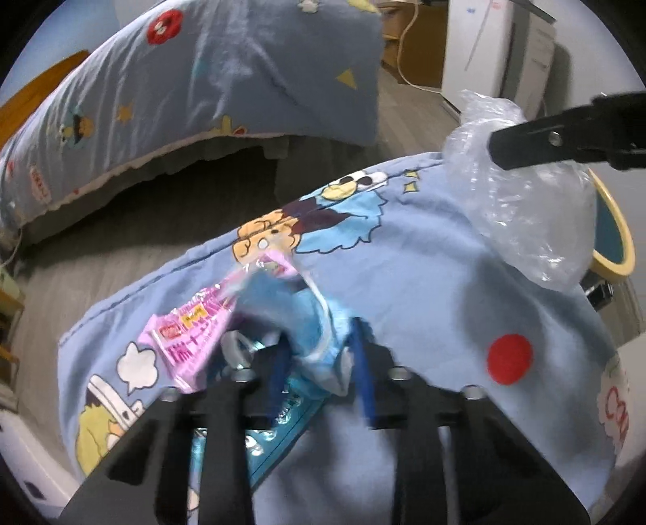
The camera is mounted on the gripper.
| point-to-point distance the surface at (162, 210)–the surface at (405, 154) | 69.5cm |
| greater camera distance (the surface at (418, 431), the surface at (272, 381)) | The surface at (272, 381) |
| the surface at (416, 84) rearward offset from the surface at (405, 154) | 37.1cm |
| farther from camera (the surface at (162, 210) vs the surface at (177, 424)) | The surface at (162, 210) |
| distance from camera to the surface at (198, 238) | 50.6cm |
